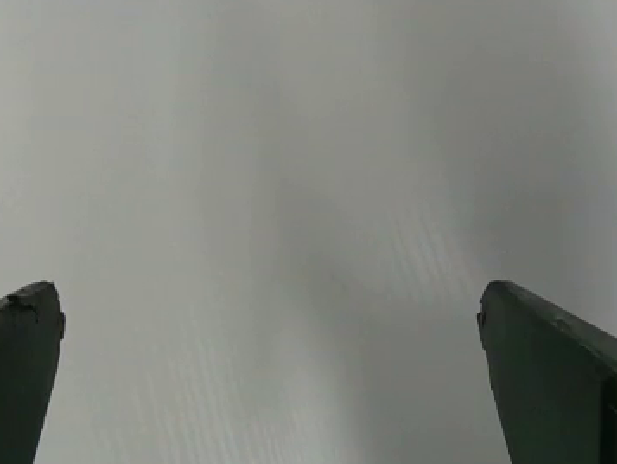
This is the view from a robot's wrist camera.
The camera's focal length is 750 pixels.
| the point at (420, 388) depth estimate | 28.1 cm. |
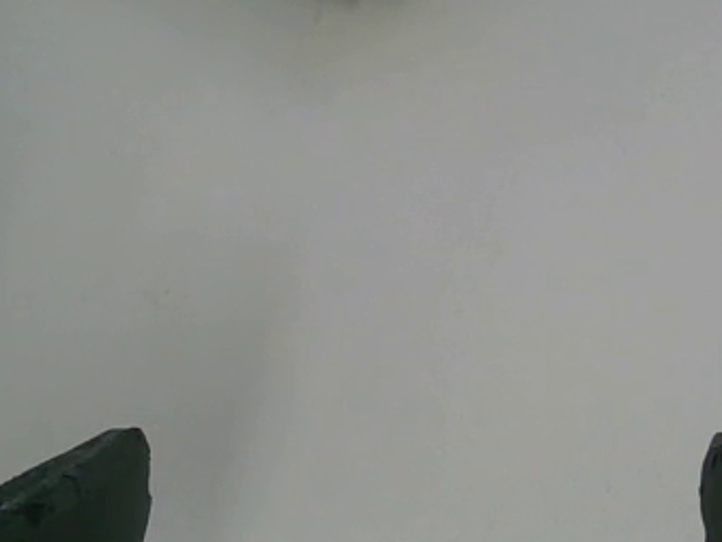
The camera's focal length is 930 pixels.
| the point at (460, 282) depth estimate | 35.7 cm. |
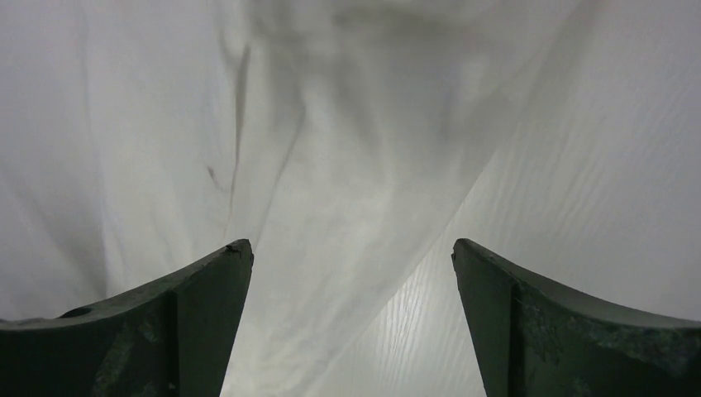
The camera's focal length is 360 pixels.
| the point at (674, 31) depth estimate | 14.0 cm. |
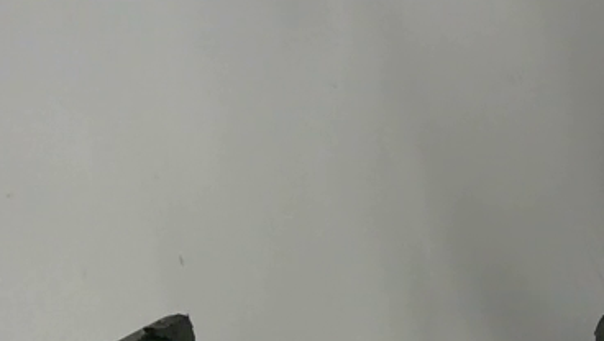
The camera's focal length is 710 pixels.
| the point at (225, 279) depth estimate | 35.3 cm. |
